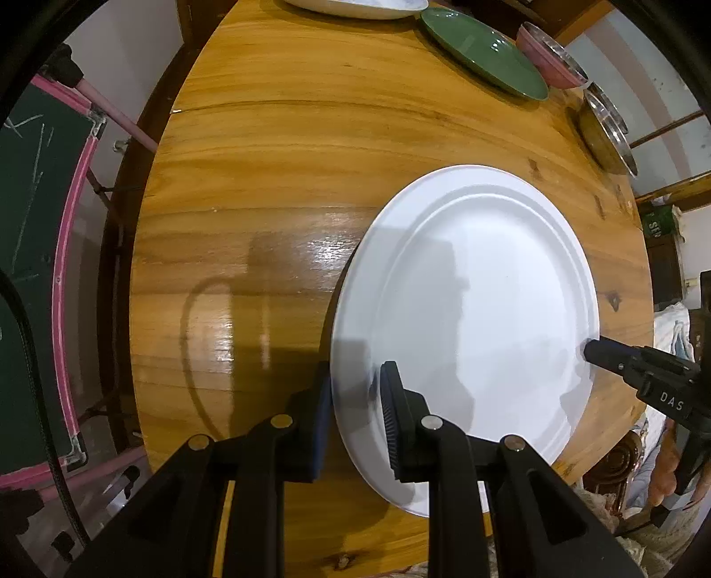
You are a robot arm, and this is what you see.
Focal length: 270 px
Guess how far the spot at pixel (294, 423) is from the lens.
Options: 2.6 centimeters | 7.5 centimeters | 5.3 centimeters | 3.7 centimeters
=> 7.5 centimeters
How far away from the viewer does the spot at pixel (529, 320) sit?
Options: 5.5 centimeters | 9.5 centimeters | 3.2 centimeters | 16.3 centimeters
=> 16.3 centimeters
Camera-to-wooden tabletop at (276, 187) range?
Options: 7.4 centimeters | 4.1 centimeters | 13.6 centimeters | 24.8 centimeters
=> 13.6 centimeters
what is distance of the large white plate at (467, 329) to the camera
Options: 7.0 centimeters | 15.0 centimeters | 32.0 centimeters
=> 15.0 centimeters
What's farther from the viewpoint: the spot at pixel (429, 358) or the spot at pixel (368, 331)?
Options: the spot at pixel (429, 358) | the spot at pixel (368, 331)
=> the spot at pixel (429, 358)
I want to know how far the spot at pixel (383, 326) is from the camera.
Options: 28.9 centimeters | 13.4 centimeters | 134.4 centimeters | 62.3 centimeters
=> 13.4 centimeters
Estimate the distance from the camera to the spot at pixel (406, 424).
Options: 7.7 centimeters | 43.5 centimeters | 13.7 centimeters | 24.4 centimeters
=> 7.7 centimeters
